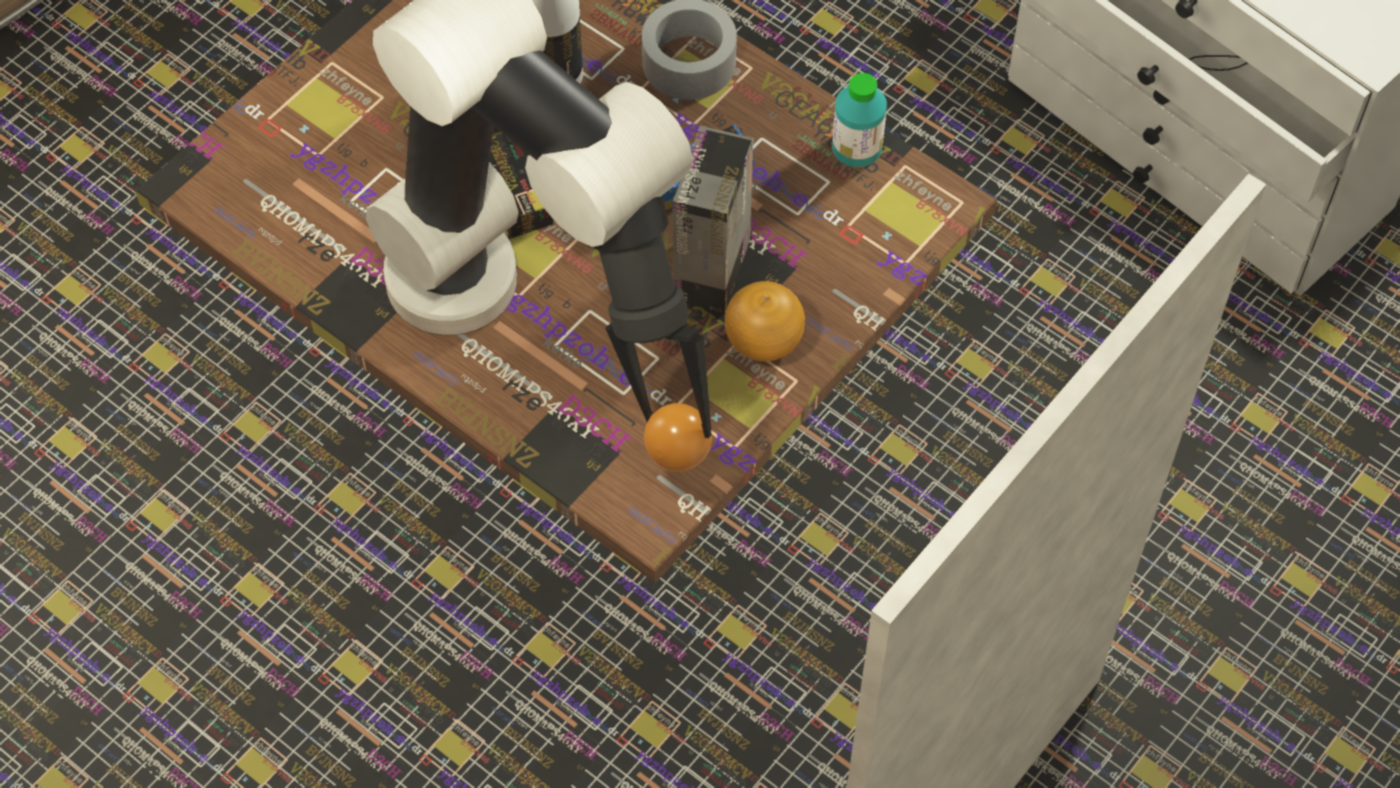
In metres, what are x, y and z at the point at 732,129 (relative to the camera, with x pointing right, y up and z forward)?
(0.036, 0.291, 2.735)

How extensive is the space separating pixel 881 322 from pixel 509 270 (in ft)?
1.309

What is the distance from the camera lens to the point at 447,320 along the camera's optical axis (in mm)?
2611

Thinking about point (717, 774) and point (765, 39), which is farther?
point (765, 39)

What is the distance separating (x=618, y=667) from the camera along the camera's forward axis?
3.420 meters

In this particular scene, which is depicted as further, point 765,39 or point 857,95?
point 765,39

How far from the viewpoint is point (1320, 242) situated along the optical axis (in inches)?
142.39

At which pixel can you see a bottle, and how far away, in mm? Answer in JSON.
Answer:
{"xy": [859, 122], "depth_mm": 2686}

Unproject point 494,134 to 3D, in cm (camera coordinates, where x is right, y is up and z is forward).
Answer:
(-22.9, 28.9, 277.5)

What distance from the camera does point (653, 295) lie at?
236.6cm

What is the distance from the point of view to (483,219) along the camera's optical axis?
8.321 feet

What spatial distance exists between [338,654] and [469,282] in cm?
97.5

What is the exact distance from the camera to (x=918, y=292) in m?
2.689

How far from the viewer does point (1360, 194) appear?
11.839 ft

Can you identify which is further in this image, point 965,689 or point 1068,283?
point 1068,283

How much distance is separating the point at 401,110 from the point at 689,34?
1.115 ft

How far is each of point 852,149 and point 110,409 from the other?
139.8 cm

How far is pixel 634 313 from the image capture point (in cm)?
237.2
